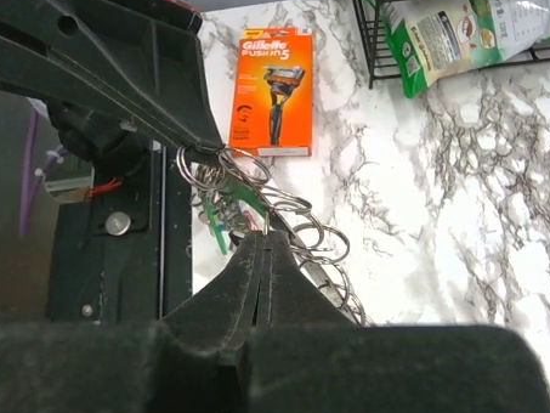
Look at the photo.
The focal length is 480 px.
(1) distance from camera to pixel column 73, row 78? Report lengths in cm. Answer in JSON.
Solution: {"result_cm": 20.4}
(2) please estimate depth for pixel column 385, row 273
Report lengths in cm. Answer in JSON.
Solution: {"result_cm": 50.7}
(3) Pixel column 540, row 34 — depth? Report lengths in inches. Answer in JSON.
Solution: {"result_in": 21.1}
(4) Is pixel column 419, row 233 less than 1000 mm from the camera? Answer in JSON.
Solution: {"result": true}
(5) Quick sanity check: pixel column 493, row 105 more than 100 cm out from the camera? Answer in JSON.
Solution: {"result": false}
